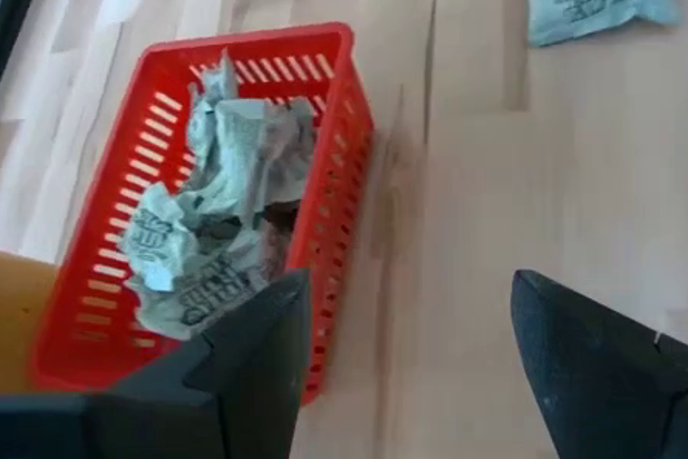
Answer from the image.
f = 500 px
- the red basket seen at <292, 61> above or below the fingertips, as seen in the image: above
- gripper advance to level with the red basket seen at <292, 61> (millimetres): 121
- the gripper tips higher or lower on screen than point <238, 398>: higher
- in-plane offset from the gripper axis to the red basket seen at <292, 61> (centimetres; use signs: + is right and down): [-4.2, -4.0]
